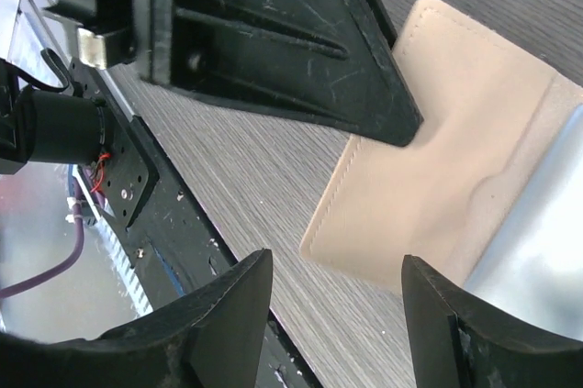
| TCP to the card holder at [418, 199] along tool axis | 1.9 centimeters |
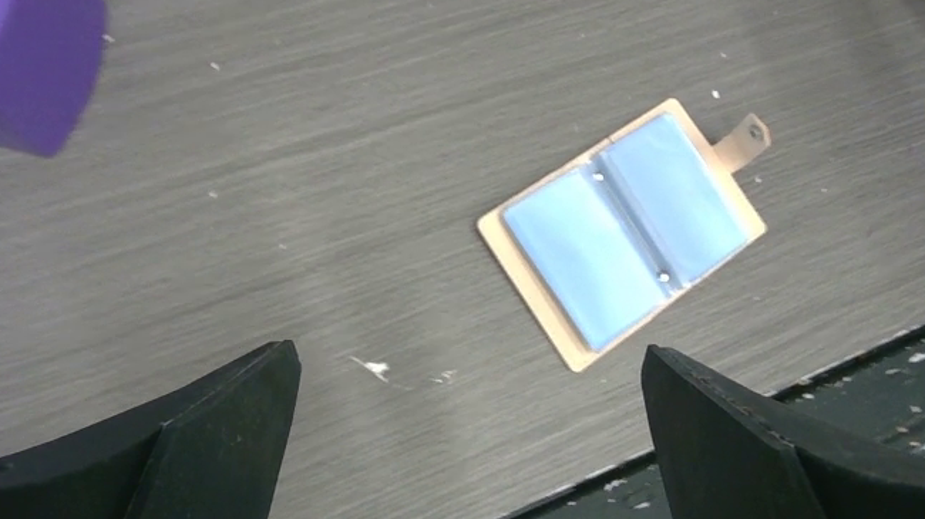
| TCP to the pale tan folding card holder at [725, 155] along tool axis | 22.7 centimeters |
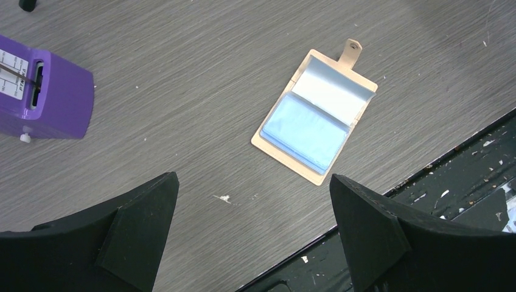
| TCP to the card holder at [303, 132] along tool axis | 14.4 centimeters |
